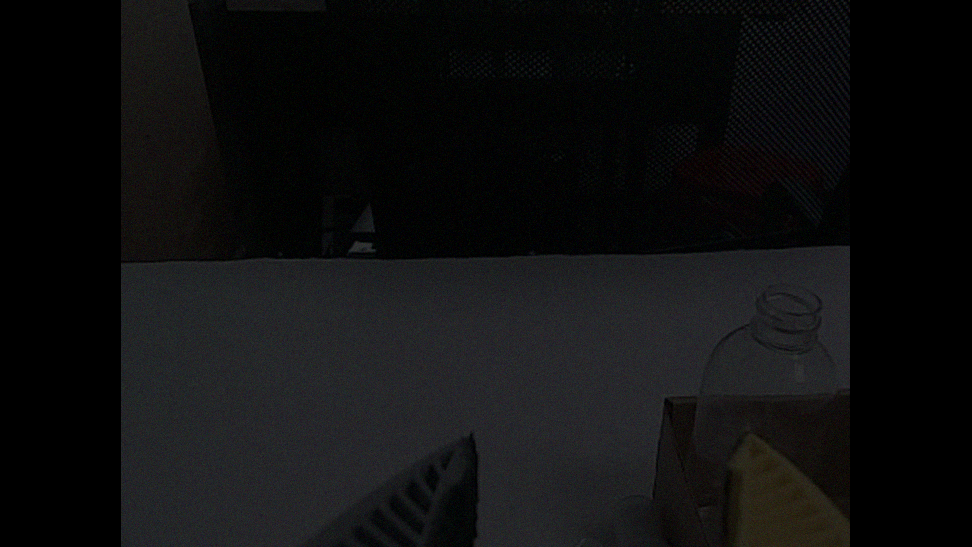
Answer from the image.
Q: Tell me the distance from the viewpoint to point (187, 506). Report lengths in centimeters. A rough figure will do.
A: roughly 33 cm
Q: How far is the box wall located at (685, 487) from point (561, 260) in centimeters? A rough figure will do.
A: roughly 26 cm
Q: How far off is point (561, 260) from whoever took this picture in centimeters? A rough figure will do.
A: roughly 51 cm
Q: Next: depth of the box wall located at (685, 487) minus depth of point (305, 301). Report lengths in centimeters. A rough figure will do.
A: roughly -20 cm
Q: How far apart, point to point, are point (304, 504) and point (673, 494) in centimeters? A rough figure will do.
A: roughly 15 cm
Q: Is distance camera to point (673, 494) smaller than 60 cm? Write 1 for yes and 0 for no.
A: 1
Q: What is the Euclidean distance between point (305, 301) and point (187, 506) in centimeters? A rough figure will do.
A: roughly 16 cm
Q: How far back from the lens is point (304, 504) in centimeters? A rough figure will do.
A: roughly 32 cm
